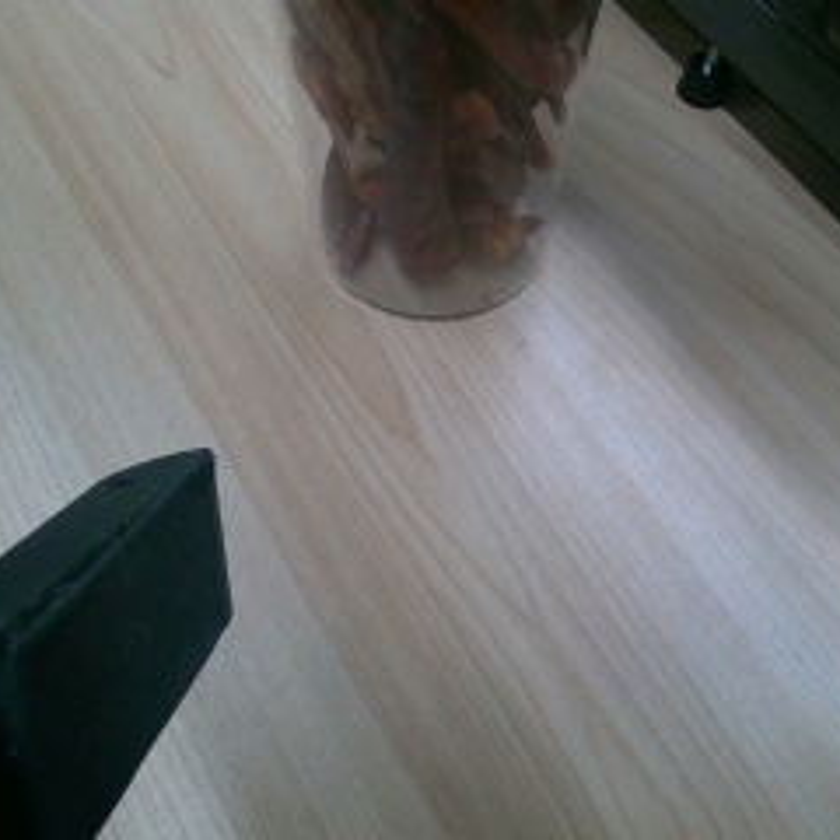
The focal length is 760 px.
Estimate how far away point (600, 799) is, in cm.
14.9
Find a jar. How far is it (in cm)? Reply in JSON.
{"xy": [439, 78], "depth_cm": 14.1}
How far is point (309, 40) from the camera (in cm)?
14.4
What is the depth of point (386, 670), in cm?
15.6
